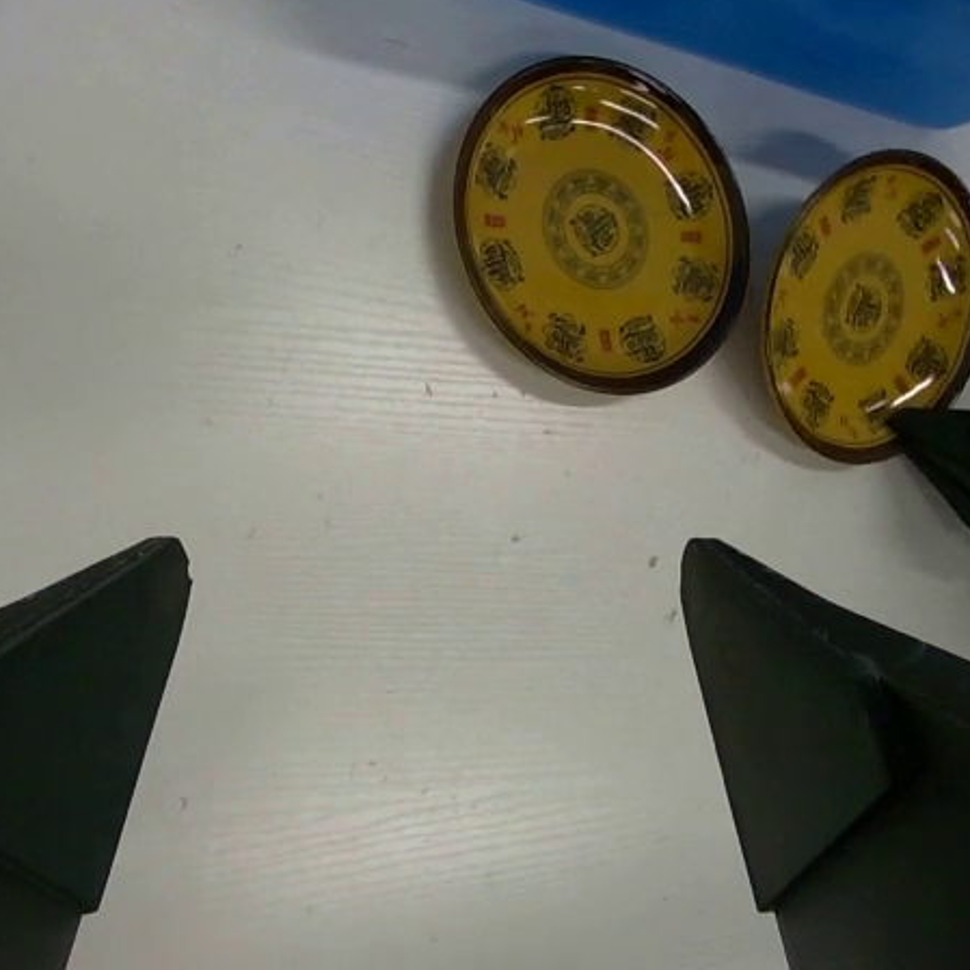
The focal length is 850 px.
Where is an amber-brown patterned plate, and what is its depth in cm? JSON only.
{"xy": [599, 219], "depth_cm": 38.3}
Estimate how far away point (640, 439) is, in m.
0.388
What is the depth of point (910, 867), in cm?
7.5
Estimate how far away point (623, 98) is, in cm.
38.5
